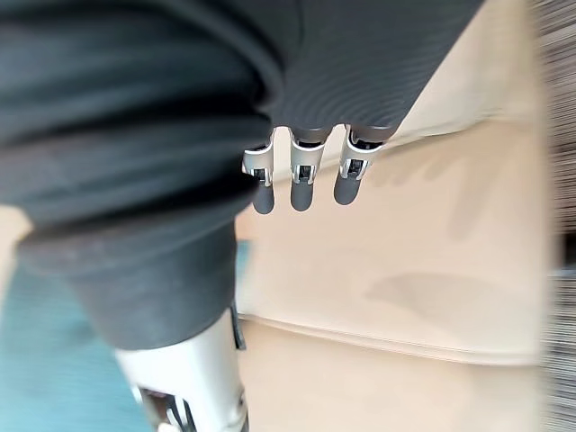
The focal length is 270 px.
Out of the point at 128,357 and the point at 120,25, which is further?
the point at 128,357

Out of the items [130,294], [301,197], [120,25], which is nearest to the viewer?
[120,25]

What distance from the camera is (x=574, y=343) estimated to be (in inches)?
8.62

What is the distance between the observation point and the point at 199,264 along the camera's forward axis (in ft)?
0.210

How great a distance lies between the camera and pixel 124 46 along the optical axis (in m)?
0.036

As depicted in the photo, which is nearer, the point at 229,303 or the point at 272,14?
the point at 272,14

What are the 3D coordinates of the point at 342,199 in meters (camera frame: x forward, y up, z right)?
(0.203, 0.021, 0.046)

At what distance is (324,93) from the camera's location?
69mm

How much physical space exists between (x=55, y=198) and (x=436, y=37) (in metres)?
0.082

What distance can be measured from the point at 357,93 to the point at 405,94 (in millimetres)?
14

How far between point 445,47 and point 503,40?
0.238 meters

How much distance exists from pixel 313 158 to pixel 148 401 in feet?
0.444

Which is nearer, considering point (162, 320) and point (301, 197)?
point (162, 320)

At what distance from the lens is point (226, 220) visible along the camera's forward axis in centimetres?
6.3

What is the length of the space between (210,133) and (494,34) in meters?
0.282

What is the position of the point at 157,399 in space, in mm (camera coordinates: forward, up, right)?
(71, -45, -32)

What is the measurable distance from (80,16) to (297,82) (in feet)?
0.140

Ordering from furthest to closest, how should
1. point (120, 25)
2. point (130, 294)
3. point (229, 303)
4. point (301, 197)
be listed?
1. point (301, 197)
2. point (229, 303)
3. point (130, 294)
4. point (120, 25)

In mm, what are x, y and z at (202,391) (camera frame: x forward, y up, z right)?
(73, -44, -21)

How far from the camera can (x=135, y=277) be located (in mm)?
57

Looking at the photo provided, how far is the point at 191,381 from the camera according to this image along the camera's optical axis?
0.232 feet

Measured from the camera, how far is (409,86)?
0.235 ft

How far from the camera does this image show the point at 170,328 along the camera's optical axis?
0.066m
